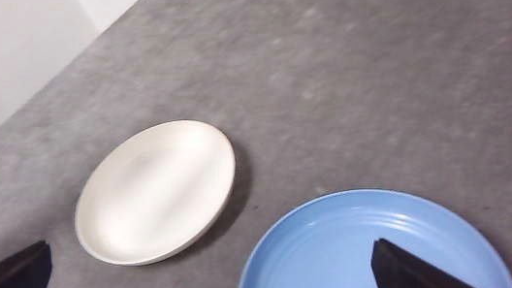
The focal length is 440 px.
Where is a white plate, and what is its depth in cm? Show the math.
Position in the image: (157, 192)
Opposite edges: (94, 256), (219, 130)
Size in the image = √((219 - 94)² + (256 - 130)²) = 177 px
Actual size ≈ 19.4 cm
Distance = focal length × actual size / size in the image = 440 × 19.4 / 177 = 48.2 cm
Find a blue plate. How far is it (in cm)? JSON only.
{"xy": [349, 286], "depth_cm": 35.6}
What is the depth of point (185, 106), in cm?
61.1
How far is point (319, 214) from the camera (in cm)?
39.6
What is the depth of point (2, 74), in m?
1.308
